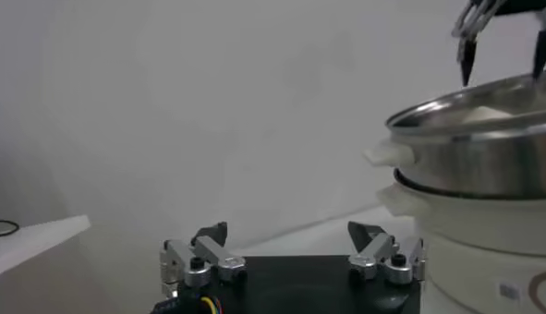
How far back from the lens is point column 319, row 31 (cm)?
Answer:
62.8 cm.
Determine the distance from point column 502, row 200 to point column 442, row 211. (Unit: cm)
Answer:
6.0 cm.
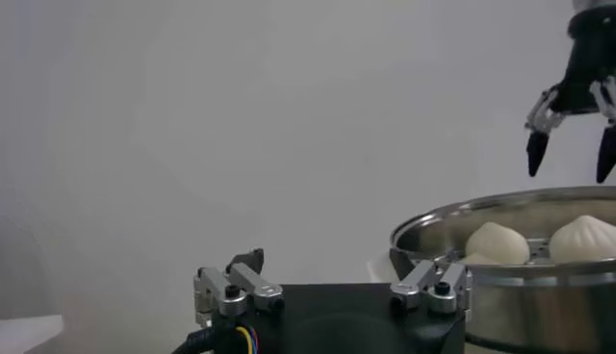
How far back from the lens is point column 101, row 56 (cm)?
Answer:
61.5 cm.
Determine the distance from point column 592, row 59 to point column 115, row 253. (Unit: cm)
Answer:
83.4 cm.
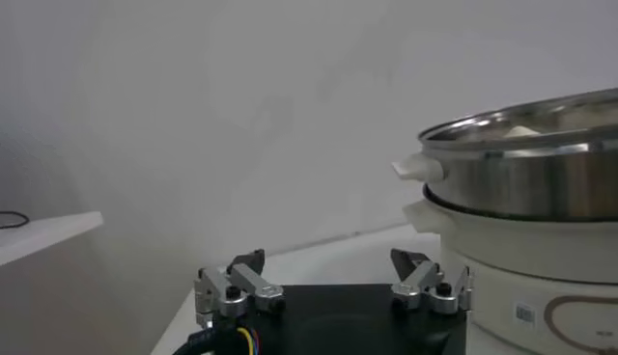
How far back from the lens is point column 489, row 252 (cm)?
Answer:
30.2 cm.
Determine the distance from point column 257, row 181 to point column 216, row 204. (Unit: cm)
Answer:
10.3 cm.
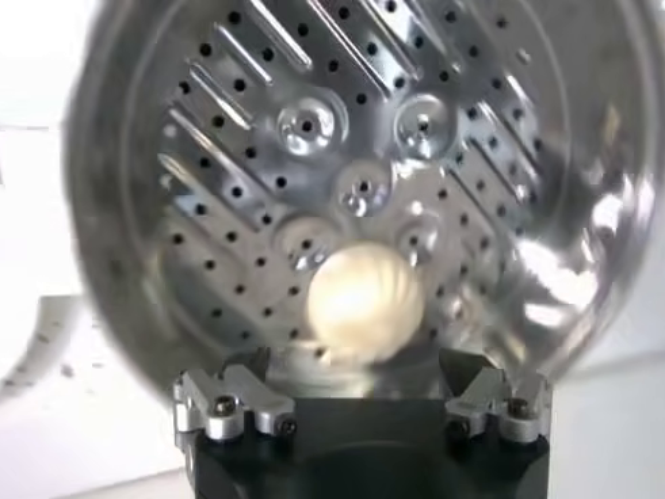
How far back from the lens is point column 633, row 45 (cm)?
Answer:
21.2 cm.
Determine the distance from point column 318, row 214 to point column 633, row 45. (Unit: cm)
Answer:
18.7 cm.
